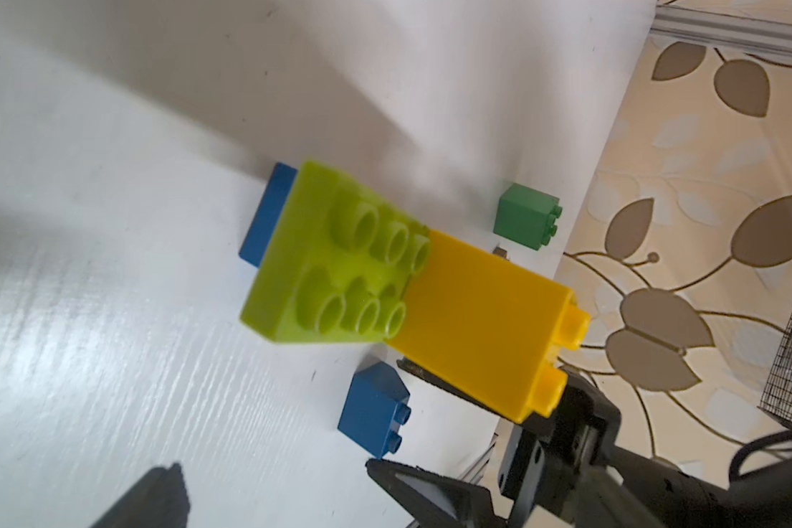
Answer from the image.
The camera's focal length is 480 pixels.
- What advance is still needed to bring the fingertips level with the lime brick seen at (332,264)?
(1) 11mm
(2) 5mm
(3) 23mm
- (3)
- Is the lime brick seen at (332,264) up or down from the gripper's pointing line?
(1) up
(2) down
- (1)
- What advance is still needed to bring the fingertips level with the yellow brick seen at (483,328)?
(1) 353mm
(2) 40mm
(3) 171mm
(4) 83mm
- (2)
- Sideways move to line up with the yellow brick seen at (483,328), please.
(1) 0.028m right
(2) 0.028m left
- (1)
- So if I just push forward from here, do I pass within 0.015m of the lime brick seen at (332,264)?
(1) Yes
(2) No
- (2)
